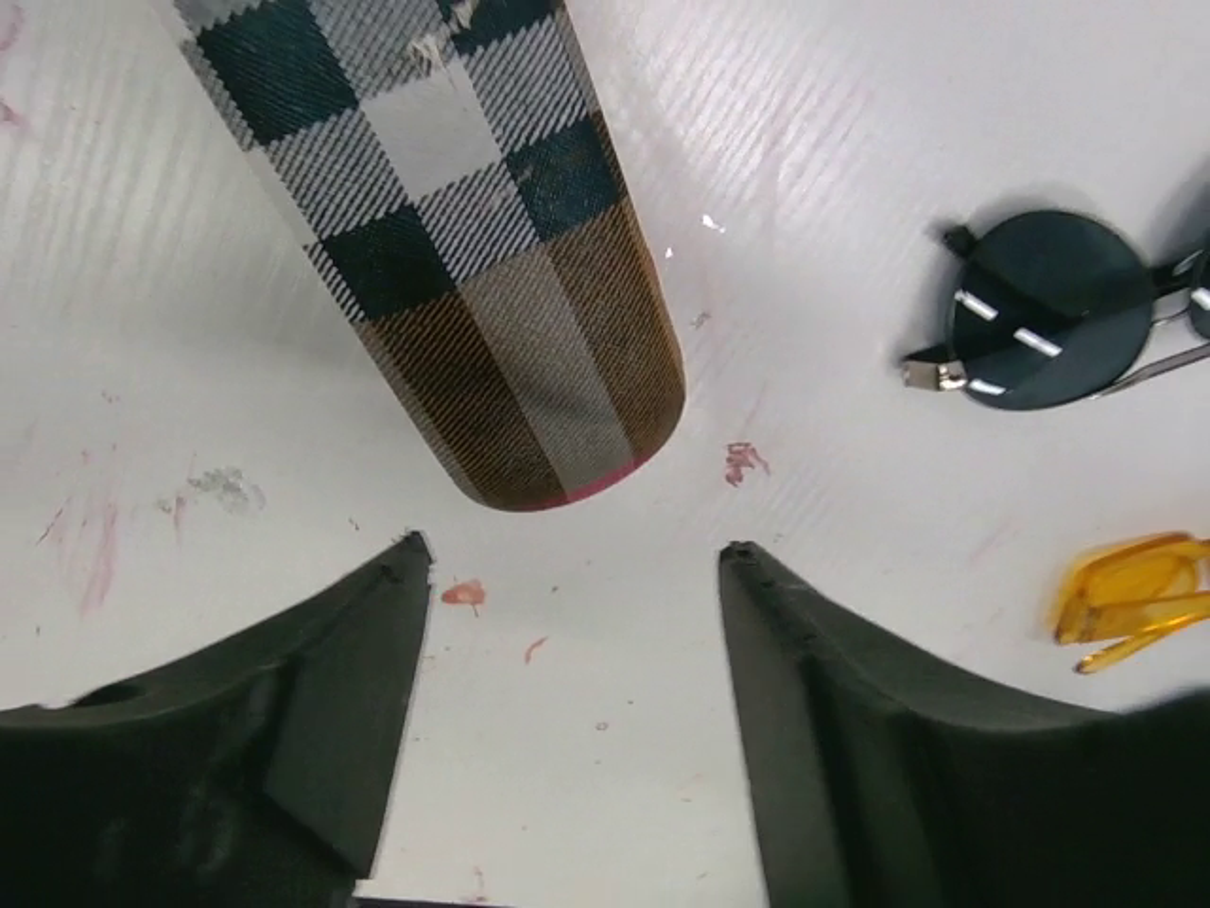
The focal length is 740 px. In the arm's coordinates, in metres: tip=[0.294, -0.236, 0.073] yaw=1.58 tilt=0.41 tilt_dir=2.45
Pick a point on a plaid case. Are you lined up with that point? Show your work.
Plaid case: at (426, 140)
Where the gripper would land: (551, 485)
Gap right in the picture: about -0.018 m
Gap up in the picture: about 0.075 m
Picture right, in the arm's axes = (cos(yaw), sin(yaw)) = (cos(1.58), sin(1.58)) = (-0.009, 1.000)
Picture up, in the arm's axes = (-sin(yaw), cos(yaw)) = (-1.000, -0.009)
Move = gap right * picture right + gap up * picture up = -0.018 * (-0.009, 1.000) + 0.075 * (-1.000, -0.009) = (-0.075, -0.019) m
New position = tip + move = (0.294, -0.236) + (-0.075, -0.019) = (0.219, -0.255) m
Length of the move = sqrt((-0.075)^2 + (-0.019)^2) = 0.077 m
Lined up (within 0.02 m)? 0.077 >= 0.02, so no
